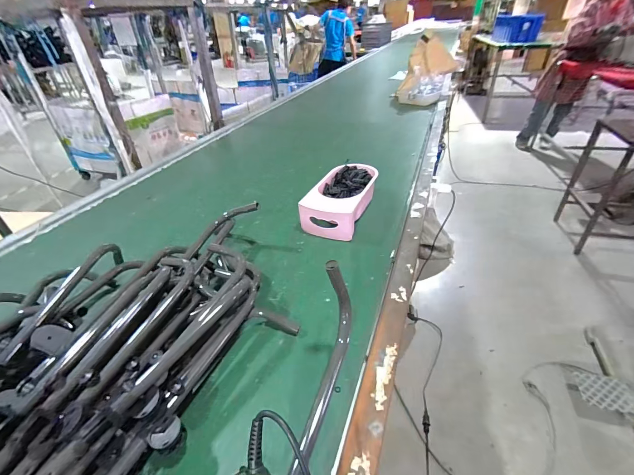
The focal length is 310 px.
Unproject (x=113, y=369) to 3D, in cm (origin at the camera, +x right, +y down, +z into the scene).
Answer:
(-29.8, 19.3, 44.8)

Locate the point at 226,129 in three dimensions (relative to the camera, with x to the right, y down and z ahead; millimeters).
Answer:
(-491, -584, 1661)

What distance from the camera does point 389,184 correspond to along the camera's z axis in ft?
3.49

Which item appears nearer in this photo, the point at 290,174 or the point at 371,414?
the point at 371,414

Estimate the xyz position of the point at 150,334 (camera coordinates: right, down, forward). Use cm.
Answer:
(-27.6, 16.0, 50.6)

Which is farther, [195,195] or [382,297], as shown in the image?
[195,195]

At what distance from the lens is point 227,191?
1096 millimetres

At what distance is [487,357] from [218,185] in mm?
1411

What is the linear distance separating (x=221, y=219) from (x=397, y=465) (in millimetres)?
1094

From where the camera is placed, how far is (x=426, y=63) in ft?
6.59

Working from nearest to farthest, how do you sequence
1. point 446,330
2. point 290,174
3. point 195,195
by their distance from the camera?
point 195,195, point 290,174, point 446,330

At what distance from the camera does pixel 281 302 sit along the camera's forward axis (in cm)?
64.1

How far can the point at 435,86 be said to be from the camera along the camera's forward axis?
1928 mm

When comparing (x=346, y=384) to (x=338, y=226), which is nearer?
(x=346, y=384)

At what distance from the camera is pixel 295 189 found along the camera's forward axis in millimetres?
1070

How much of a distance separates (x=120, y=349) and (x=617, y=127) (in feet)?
8.62

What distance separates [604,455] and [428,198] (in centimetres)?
113.1

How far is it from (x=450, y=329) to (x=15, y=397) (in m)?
1.59

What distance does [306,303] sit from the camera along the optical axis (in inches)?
24.63

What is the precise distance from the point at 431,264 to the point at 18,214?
7.671 feet

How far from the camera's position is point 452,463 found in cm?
112.1

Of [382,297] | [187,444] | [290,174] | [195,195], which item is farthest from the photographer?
[290,174]

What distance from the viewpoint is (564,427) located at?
1183mm
